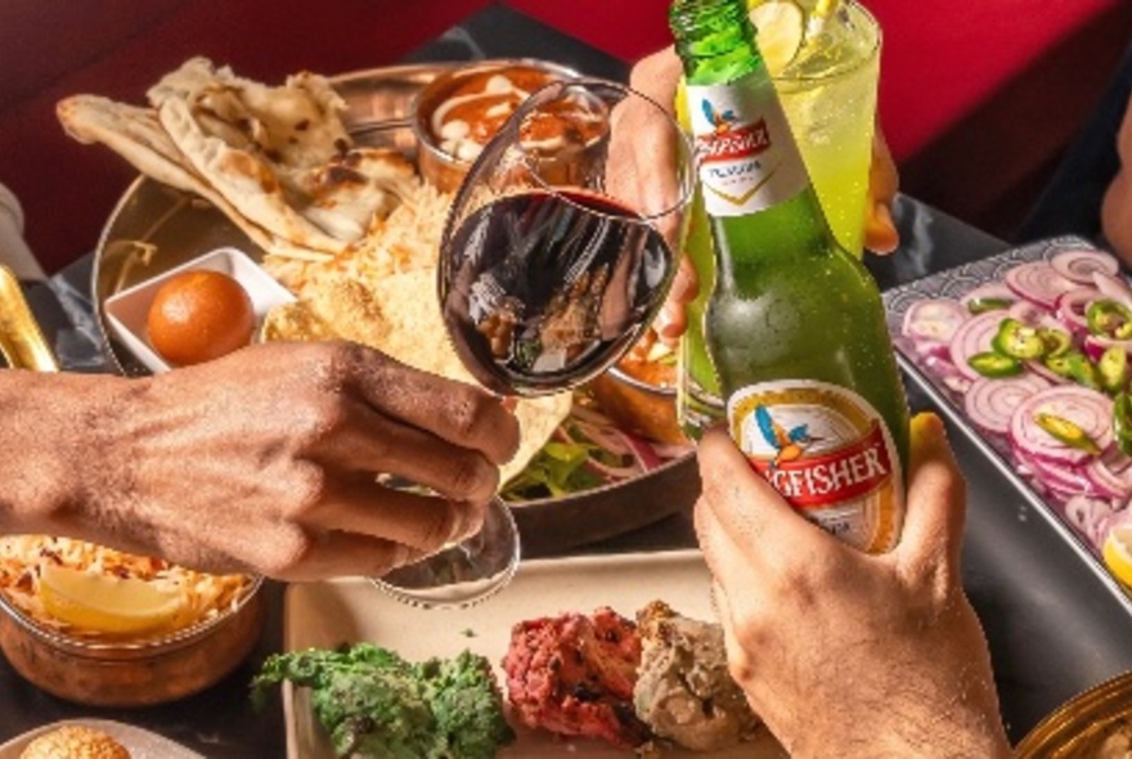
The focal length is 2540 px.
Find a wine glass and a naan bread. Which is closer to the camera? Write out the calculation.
Wine glass: pixel (552, 275), depth ≈ 99.5 cm
Naan bread: pixel (256, 156), depth ≈ 140.9 cm
Compare the depths: 99.5 < 140.9
Closer: wine glass
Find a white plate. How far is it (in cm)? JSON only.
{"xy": [143, 293], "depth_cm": 129.3}
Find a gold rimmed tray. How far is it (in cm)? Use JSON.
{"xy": [205, 228], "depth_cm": 139.2}
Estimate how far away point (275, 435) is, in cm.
100.2
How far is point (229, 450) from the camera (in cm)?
100.9
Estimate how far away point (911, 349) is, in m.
1.33
